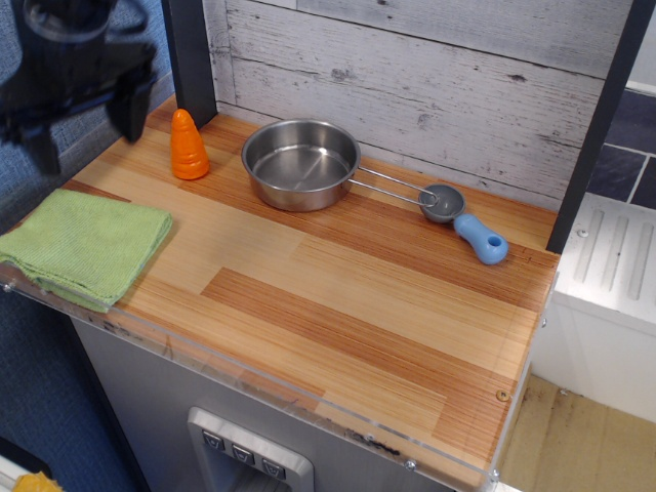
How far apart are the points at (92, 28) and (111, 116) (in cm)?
11.1
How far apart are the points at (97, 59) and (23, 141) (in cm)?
6.5
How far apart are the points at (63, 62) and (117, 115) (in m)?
0.086
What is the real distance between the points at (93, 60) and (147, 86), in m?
0.047
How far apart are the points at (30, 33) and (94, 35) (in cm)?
4.5
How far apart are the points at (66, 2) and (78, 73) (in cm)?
4.8
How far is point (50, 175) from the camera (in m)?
0.385
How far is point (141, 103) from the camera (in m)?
0.390
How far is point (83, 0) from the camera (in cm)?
29.8
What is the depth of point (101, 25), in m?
0.317
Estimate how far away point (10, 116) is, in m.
0.345
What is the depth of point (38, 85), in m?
0.344
